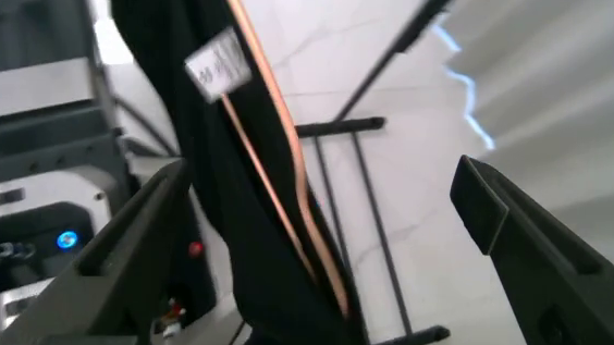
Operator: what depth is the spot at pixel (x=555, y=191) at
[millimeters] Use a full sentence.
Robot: From the lens, the spot at pixel (x=555, y=191) is about 1066 mm away.
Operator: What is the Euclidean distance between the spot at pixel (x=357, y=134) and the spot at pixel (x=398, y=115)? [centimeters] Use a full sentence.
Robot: Measured point to point, the spot at pixel (x=357, y=134) and the spot at pixel (x=398, y=115) are 18.7 cm apart.
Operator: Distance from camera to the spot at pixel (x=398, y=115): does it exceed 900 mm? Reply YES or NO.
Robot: YES
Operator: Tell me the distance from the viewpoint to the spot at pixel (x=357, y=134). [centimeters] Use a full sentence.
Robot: Looking through the camera, the spot at pixel (x=357, y=134) is about 123.2 cm away.
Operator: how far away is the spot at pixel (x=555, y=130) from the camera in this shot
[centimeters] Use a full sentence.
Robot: The estimated depth of the spot at pixel (x=555, y=130) from the camera is 103.3 cm.
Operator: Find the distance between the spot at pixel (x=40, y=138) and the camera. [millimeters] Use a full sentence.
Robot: The range from the camera to the spot at pixel (x=40, y=138) is 357 mm.
